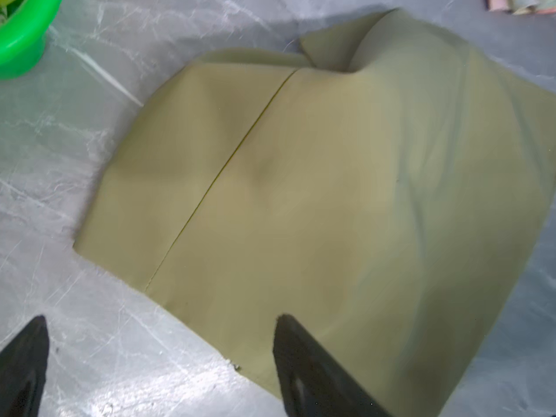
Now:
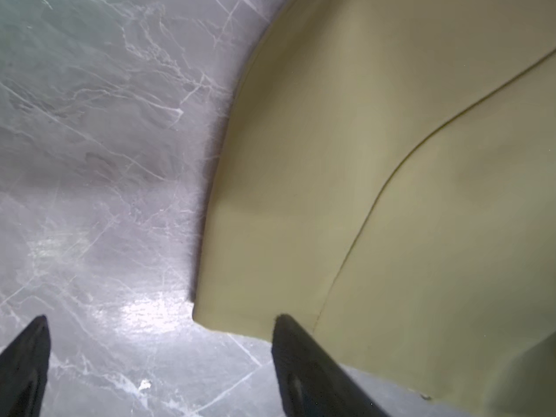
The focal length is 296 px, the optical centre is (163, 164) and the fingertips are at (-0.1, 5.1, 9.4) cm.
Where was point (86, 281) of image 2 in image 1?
[61, 323]
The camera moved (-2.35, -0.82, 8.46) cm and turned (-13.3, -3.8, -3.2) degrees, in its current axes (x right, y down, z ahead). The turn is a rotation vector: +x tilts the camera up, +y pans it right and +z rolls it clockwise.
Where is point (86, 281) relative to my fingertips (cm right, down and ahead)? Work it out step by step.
Same point in image 1: (61, 323)
Lens distortion: small, but non-square pixels can throw off triangulation
Estimated depth: about 17.0 cm
Right of the camera: about -4.4 cm
Down from the camera: about 6.3 cm
Offset = (right, down, depth) - fingertips = (-4.4, 6.3, 17.0) - (-0.1, 5.1, 9.4) = (-4.3, 1.2, 7.6) cm
If I closed now, would that point be between the fingertips? no
